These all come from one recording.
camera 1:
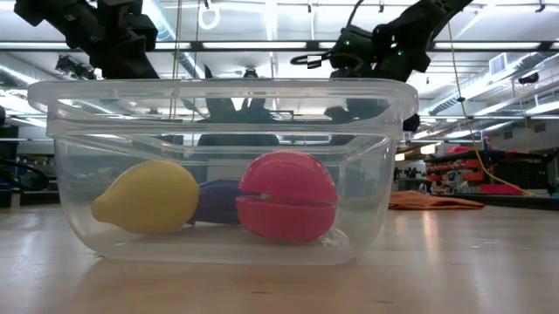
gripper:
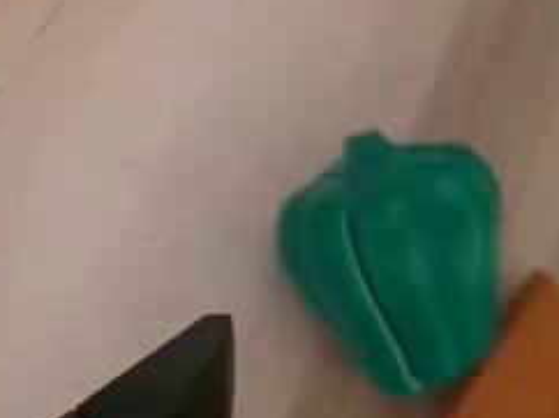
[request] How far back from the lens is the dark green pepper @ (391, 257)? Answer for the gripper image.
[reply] approximately 15.4 centimetres
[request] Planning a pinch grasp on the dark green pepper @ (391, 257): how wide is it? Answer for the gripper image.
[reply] approximately 4.8 centimetres
